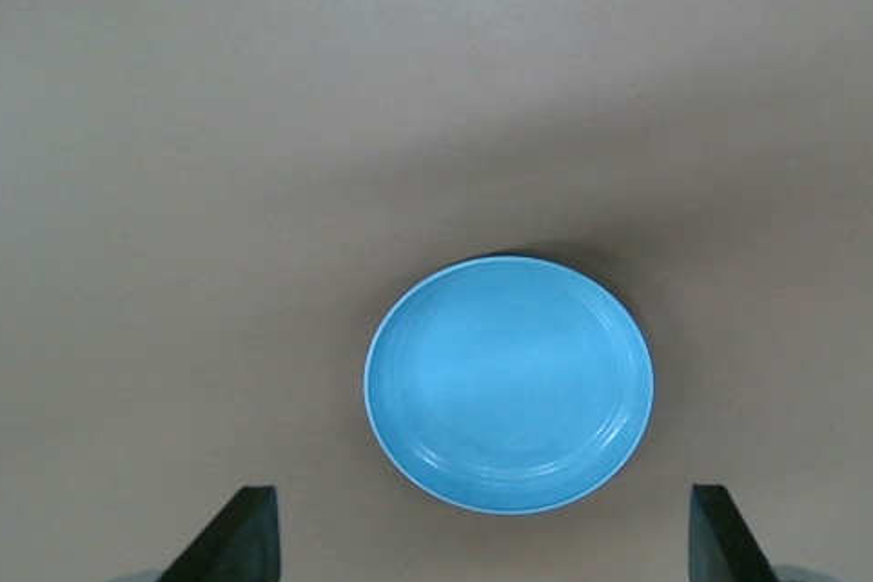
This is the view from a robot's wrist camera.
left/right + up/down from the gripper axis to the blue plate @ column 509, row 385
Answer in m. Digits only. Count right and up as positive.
(-0.005, -0.073)

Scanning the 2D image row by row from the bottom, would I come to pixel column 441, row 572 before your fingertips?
yes

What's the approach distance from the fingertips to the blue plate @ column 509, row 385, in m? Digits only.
0.330

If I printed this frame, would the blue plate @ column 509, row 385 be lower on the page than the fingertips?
no

